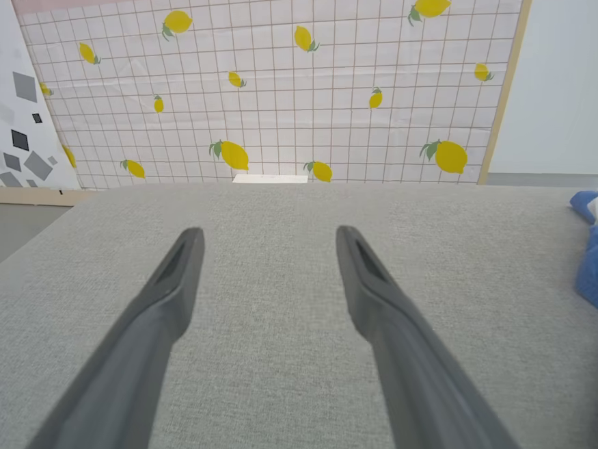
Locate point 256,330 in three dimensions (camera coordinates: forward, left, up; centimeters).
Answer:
(25.2, 3.3, -7.9)

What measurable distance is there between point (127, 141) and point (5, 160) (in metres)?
0.53

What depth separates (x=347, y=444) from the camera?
0.19 meters

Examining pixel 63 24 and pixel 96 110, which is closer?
pixel 63 24

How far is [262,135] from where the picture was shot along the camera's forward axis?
0.94 m

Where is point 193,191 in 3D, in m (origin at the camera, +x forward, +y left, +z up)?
(0.453, 0.149, 0.047)

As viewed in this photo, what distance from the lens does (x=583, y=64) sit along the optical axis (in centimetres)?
95.0

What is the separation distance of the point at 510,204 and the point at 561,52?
2.710ft

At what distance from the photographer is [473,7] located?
2.473ft

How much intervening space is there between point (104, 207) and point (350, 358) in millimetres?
381

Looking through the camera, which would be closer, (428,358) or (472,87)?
(428,358)

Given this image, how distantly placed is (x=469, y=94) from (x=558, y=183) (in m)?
0.51

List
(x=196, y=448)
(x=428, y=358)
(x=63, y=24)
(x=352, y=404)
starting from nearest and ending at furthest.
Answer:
(x=428, y=358), (x=196, y=448), (x=352, y=404), (x=63, y=24)

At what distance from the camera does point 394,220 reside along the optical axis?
0.37 metres

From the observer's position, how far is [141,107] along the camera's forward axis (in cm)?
92.0

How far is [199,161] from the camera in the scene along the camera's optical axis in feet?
3.29

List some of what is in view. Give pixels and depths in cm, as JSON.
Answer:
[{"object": "lemon-patterned grid panel", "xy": [270, 82], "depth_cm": 86.4}]

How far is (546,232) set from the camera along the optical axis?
0.35 m
